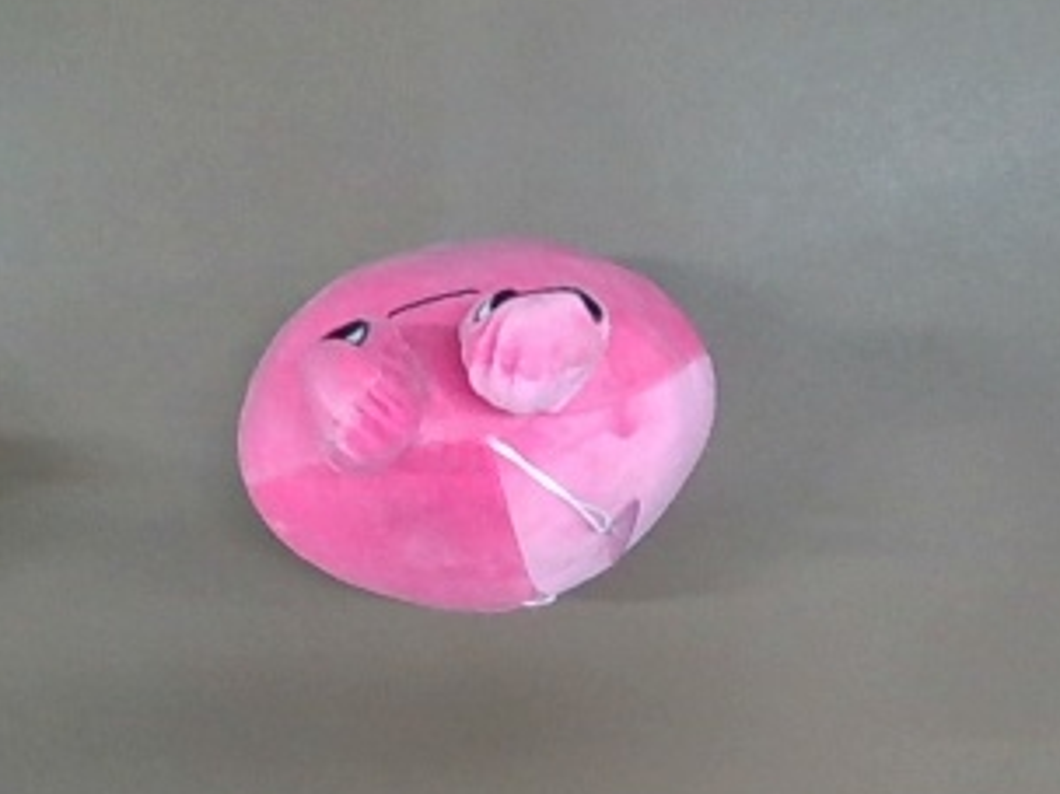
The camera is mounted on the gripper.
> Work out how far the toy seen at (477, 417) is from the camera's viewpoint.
I'd estimate 47.3 cm.
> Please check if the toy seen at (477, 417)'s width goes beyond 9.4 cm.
yep
